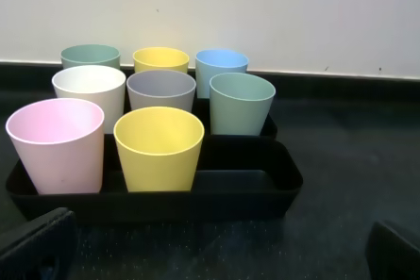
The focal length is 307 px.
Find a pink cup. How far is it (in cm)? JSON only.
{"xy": [58, 145], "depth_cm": 23.3}
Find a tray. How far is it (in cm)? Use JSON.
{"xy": [231, 193], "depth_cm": 27.4}
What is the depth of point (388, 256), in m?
0.085
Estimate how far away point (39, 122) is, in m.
0.277
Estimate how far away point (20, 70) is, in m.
0.484
